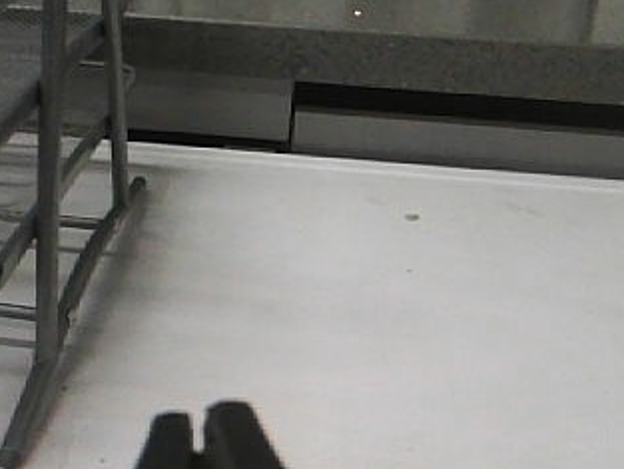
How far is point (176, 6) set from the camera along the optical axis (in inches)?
27.60

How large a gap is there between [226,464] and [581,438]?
1.231 ft

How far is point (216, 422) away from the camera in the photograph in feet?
0.364

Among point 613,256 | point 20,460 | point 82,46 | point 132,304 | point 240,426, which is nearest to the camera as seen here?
point 240,426

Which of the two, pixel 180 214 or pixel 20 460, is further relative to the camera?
pixel 180 214

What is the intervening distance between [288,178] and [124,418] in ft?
0.938

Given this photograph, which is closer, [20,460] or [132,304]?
[20,460]

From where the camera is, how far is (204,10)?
2.274 feet

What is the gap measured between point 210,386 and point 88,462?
0.246 feet

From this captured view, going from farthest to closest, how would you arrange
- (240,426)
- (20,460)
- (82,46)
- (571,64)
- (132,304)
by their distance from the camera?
(571,64) → (132,304) → (82,46) → (20,460) → (240,426)

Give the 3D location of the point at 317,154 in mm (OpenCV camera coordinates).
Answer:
(4, -58, 717)

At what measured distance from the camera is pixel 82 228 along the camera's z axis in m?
0.557

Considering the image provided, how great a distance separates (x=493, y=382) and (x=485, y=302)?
0.077 metres

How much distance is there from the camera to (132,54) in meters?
0.681

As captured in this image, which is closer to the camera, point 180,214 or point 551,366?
point 551,366

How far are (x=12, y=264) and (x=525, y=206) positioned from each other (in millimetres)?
379

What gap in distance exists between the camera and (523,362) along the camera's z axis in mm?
495

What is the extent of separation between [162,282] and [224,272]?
0.120ft

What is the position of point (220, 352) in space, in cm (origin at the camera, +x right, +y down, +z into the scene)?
(-4.5, 5.7, 47.8)

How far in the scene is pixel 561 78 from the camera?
67.0 centimetres

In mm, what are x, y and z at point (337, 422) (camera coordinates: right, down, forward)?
(11, 82, 438)

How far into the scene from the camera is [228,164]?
0.689 metres

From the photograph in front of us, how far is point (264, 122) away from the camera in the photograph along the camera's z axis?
70.5 centimetres
